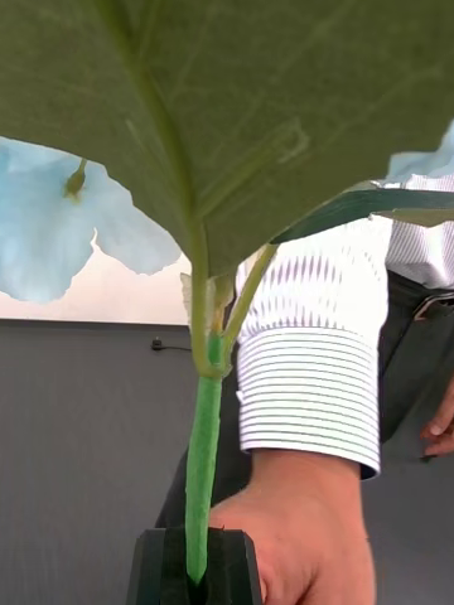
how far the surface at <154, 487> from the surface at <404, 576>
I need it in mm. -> 758
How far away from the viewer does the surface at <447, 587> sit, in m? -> 1.454
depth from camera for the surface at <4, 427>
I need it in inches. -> 57.0
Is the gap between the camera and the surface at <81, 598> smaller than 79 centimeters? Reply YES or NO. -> NO.
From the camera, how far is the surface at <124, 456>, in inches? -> 58.9
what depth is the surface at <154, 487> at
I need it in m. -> 1.436
